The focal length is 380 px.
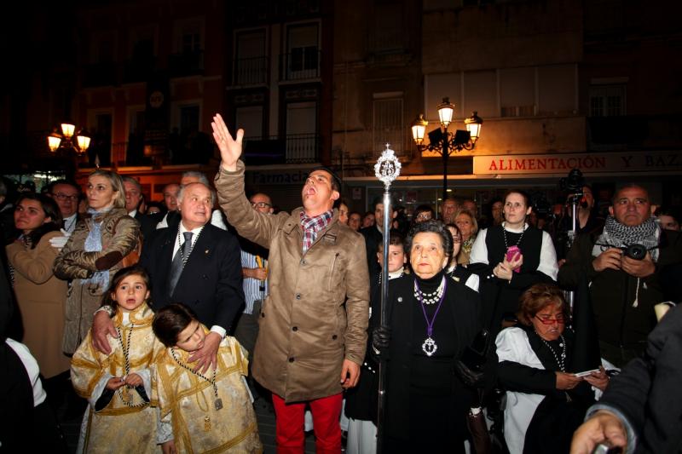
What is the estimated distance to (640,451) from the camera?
4.57 feet

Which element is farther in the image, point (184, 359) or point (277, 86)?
point (277, 86)

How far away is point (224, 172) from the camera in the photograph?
2.50 metres

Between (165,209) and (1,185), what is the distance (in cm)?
337

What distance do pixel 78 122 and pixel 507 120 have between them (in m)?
20.3

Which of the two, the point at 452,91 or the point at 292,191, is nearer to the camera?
the point at 452,91

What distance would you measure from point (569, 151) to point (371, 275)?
1131 centimetres

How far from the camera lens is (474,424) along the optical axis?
3148 millimetres

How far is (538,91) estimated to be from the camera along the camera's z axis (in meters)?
12.9

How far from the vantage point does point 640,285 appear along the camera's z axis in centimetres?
337

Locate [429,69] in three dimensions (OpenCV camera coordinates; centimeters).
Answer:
(322, -576, 1388)

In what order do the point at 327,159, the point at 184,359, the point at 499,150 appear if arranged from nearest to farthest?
the point at 184,359 → the point at 499,150 → the point at 327,159

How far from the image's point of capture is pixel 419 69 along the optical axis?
14.9 m

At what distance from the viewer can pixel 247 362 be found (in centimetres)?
301

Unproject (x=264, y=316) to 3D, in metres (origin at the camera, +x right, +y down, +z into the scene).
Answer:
(-0.57, 0.67, 2.84)

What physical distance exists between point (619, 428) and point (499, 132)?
13051 millimetres

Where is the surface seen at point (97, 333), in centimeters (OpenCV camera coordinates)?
(-185, 81, 289)

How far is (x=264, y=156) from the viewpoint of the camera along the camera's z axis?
1669cm

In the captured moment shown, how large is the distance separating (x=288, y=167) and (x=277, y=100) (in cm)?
329

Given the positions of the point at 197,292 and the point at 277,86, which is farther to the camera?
the point at 277,86

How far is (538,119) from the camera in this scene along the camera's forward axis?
1281 centimetres

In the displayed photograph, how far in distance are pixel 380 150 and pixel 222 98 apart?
8.10 metres

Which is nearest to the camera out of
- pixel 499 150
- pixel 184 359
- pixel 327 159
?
pixel 184 359
